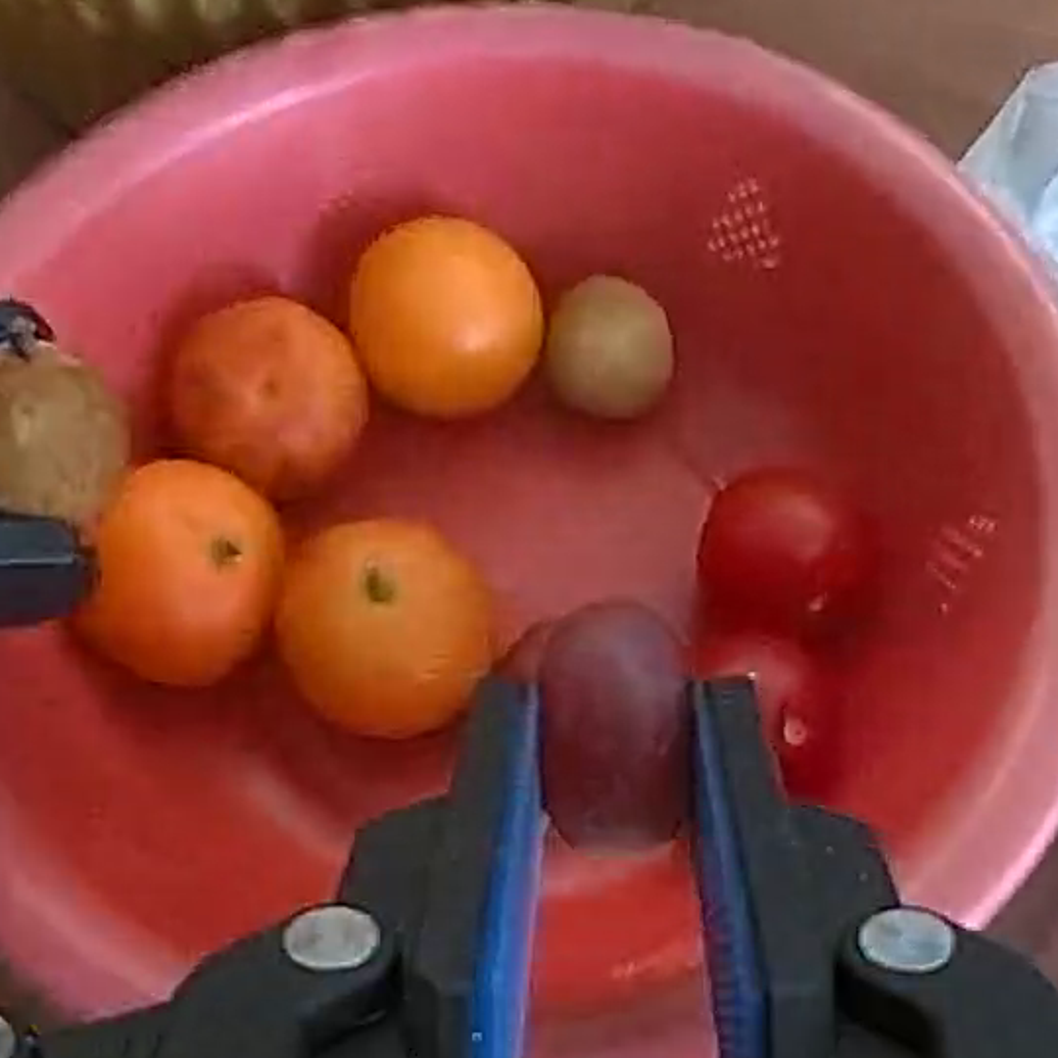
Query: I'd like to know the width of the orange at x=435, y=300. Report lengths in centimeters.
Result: About 3.5 centimeters across.
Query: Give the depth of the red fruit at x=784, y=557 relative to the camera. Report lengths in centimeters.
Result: The red fruit at x=784, y=557 sits about 19.0 centimeters away.
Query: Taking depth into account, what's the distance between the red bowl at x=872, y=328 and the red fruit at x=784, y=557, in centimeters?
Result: 4.6 centimeters or so.
